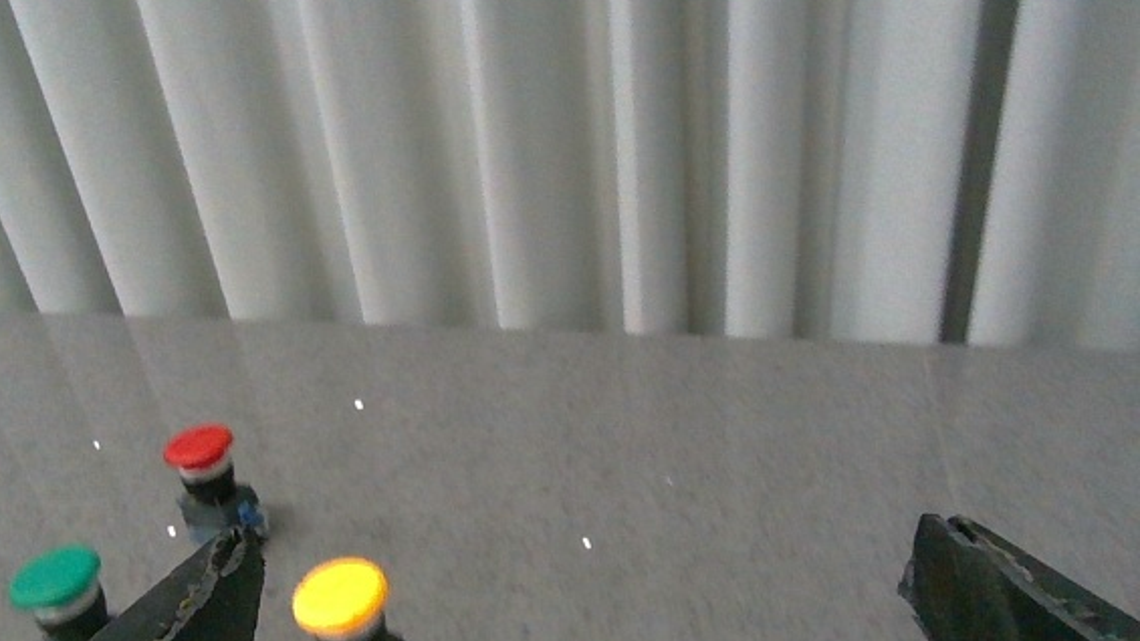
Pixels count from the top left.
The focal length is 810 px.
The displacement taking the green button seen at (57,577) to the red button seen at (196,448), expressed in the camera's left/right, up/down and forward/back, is 2.4 centimetres to the right, 4.4 centimetres up and 9.1 centimetres forward.
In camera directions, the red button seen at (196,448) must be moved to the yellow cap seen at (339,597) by 10.0 centimetres to the right, 4.2 centimetres down and 12.7 centimetres back.
